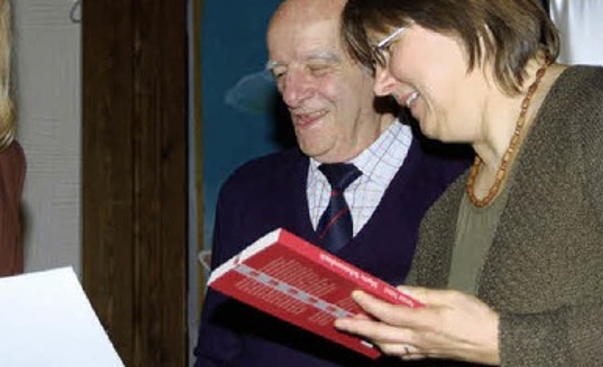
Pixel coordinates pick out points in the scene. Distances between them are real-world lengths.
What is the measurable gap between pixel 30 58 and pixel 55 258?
0.79 meters

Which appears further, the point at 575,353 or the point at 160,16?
the point at 160,16

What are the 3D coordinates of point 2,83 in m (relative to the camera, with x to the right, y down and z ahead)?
(-0.57, -0.19, 2.21)

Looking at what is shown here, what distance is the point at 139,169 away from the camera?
14.6 feet

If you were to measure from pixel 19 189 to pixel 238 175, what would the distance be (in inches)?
20.1

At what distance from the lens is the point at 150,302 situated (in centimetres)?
444

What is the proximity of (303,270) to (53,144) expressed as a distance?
3.12m

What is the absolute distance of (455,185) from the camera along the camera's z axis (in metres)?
1.95

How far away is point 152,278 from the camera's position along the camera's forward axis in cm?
444

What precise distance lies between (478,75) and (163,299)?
2.89m

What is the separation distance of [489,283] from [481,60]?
325 mm

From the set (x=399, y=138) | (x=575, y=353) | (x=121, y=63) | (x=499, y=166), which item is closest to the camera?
(x=575, y=353)

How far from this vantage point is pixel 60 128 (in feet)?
14.7

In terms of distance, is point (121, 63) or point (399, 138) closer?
point (399, 138)

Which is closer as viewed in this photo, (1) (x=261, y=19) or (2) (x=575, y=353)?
(2) (x=575, y=353)

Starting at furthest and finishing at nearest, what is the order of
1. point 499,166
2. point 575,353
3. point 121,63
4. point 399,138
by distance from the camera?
point 121,63
point 399,138
point 499,166
point 575,353

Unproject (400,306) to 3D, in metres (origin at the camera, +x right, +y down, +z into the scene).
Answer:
(0.13, 0.16, 1.52)

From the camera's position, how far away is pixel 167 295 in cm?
443

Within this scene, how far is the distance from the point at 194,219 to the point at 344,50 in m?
2.21

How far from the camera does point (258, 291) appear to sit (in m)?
1.60

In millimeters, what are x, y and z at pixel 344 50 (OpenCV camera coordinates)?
(89, -276, 2427)

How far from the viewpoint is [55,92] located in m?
4.51

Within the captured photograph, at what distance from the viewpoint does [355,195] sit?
2.37 meters
